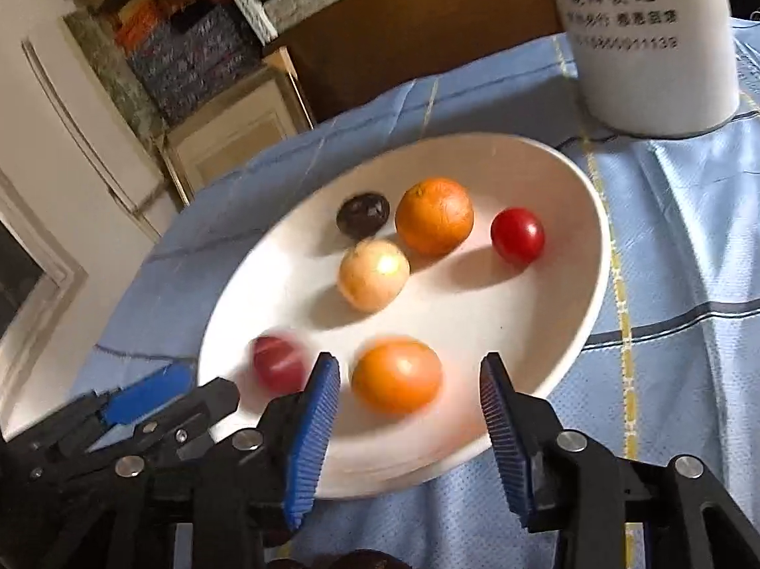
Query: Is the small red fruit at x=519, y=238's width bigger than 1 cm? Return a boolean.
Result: True
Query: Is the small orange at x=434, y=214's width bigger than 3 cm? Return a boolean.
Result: True
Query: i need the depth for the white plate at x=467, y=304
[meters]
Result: I'd say 0.217 m.
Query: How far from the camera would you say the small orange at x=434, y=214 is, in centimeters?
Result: About 23.0 cm.
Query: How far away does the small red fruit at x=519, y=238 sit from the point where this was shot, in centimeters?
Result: Depth: 20.3 cm.
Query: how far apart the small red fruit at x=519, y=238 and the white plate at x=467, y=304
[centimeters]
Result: That's roughly 4.5 cm.
